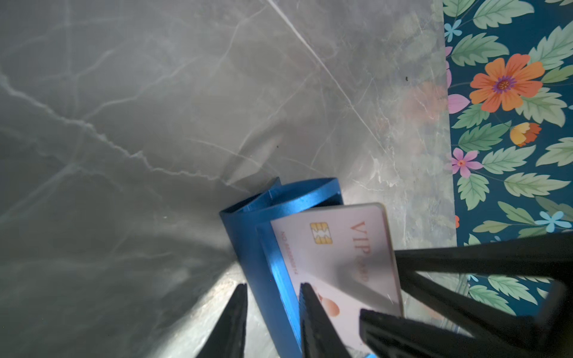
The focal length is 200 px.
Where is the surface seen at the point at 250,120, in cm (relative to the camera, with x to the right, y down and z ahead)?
(-1.5, -3.2, 11.5)

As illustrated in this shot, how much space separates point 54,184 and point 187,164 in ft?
0.144

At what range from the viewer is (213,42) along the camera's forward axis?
0.102m

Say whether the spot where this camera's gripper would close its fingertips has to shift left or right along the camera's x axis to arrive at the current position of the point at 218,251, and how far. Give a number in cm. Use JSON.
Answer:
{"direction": "left", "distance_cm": 2.9}

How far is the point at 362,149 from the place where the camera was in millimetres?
189

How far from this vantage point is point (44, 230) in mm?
67

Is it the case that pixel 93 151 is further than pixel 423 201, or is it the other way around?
pixel 423 201

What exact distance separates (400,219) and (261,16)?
9.42 inches

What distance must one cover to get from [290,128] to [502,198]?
20.60 inches

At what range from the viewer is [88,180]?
2.91 inches

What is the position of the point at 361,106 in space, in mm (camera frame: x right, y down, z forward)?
(80, -65, 188)

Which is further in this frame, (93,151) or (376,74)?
(376,74)

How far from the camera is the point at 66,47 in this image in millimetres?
70

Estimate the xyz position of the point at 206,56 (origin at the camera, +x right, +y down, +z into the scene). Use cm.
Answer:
(-3.5, -5.8, 10.0)

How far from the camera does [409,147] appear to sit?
256mm

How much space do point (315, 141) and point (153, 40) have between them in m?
0.107

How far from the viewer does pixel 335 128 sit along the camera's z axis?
0.163 metres

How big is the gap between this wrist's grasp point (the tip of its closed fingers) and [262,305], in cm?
2.3

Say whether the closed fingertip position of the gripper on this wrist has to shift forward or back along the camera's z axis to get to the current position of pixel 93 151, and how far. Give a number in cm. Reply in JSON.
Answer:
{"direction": "back", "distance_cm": 1.9}

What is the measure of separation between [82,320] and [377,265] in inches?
4.47

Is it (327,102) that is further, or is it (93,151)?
(327,102)

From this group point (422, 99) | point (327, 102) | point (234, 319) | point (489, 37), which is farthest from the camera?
point (489, 37)

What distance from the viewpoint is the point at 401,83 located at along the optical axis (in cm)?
24.4

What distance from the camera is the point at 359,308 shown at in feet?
0.307

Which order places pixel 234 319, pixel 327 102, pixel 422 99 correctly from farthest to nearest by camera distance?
1. pixel 422 99
2. pixel 327 102
3. pixel 234 319

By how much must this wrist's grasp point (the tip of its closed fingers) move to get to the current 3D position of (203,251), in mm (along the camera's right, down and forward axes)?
(-35, -18, 5)

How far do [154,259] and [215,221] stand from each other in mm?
29
